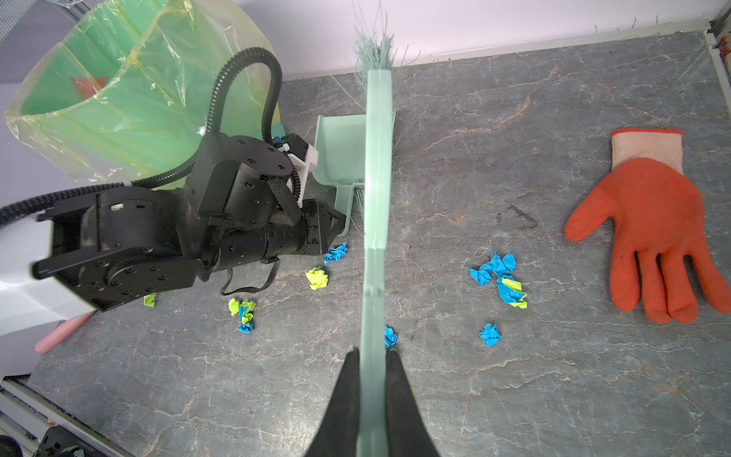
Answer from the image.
Which one is less deep in the scene, the glove at pixel (657, 222) or the brush at pixel (378, 178)?
Answer:
the brush
Estimate the true distance between the brush at pixel (378, 178) and the spot at (287, 323).
Answer:
0.363 metres
Distance of the spot at (114, 424) relative to the glove at pixel (657, 222)?
Answer:
0.811 metres
